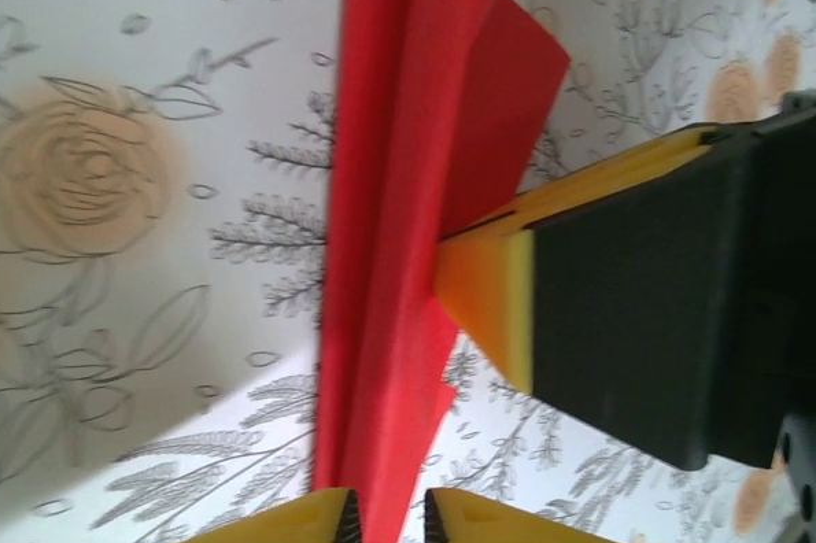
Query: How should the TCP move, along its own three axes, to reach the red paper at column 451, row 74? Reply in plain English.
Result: Seen from the gripper's frame, the fingertips reach the red paper at column 451, row 74 by moving 0.014 m to the right, 0.068 m up and 0.063 m forward.
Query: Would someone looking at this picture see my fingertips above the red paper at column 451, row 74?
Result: No.
